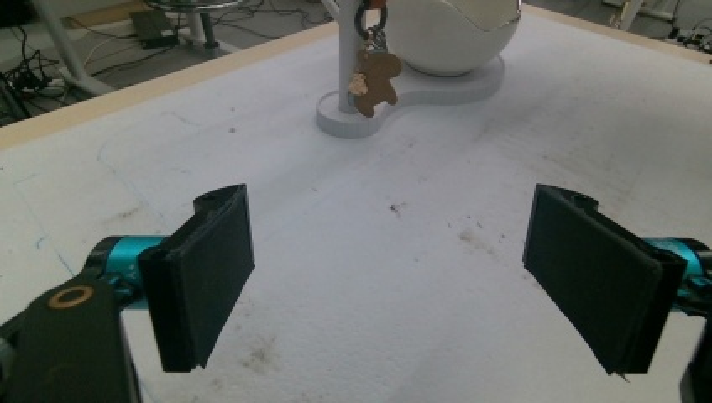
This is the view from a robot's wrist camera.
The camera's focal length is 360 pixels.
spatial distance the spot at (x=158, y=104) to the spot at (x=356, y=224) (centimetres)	22.9
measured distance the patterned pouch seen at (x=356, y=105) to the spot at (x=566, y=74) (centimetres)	Not in the image.
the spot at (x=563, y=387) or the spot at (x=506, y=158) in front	spot at (x=563, y=387)
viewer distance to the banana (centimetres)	Can't see any banana.
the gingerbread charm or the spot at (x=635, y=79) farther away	spot at (x=635, y=79)
